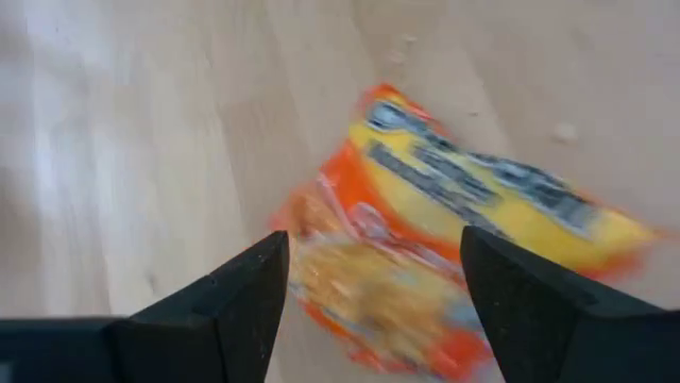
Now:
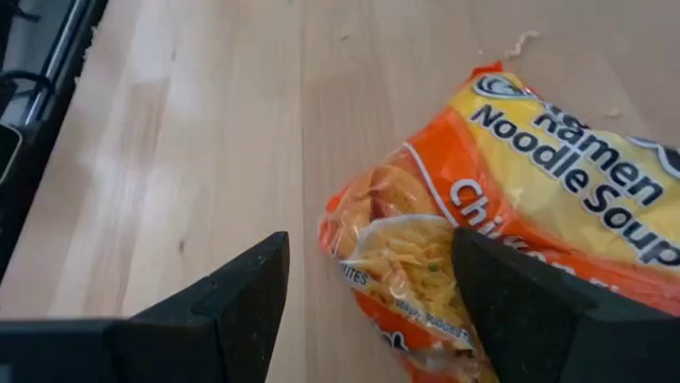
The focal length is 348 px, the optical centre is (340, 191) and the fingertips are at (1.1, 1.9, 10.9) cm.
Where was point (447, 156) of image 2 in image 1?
[351, 186]
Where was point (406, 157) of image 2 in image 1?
[320, 189]
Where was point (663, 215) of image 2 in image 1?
[506, 215]
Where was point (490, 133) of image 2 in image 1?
[379, 165]
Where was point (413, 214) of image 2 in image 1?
[334, 237]
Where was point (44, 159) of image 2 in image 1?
out of view
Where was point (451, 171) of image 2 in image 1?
[355, 200]
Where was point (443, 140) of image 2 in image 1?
[346, 171]
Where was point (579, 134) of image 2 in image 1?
[439, 160]
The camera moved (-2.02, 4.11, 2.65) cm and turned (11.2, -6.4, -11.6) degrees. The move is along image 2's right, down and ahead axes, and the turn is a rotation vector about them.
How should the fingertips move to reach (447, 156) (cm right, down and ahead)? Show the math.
Same point in image 1: (351, 186)
Lens distortion: small
Without the rotation = (351, 186) rotated by (-11.2, 6.4, 11.6) degrees = (384, 261)
Parallax in y = 261 - 156 = 105 px
Pixels from centre = 261 - 191 = 70 px
Depth = (focal length · move down - pixels from centre · move ahead) / parallax = (348 · 4.11 - 70 · 2.65) / 105 = (1430.28 - 185.5) / 105 = 1244.78 / 105 = 11.9 cm
Right of the camera = (x - centre x) · depth / focal length = (447 - 340) · 11.9 / 348 = 3.7 cm
Down from the camera = (y - centre y) · depth / focal length = (156 - 191) · 11.9 / 348 = -1.2 cm
Offset = (right, down, depth) - fingertips = (3.7, -1.2, 11.9) - (1.1, 1.9, 10.9) = (2.6, -3.1, 1.0) cm
Would the fingertips close on that exact spot? no
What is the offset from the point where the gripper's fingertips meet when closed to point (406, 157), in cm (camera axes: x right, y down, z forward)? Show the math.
Same point in image 1: (320, 189)
Lens distortion: small
Without the rotation = (320, 189) rotated by (-11.2, 6.4, 11.6) degrees = (353, 257)
Parallax in y = 257 - 157 = 100 px
Pixels from centre = 257 - 191 = 66 px
Depth = (focal length · move down - pixels from centre · move ahead) / parallax = (348 · 4.11 - 66 · 2.65) / 100 = (1430.28 - 174.9) / 100 = 1255.38 / 100 = 12.6 cm
Right of the camera = (x - centre x) · depth / focal length = (406 - 340) · 12.6 / 348 = 2.4 cm
Down from the camera = (y - centre y) · depth / focal length = (157 - 191) · 12.6 / 348 = -1.2 cm
Offset = (right, down, depth) - fingertips = (2.4, -1.2, 12.6) - (1.1, 1.9, 10.9) = (1.3, -3.1, 1.7) cm
Would the fingertips close on that exact spot? no
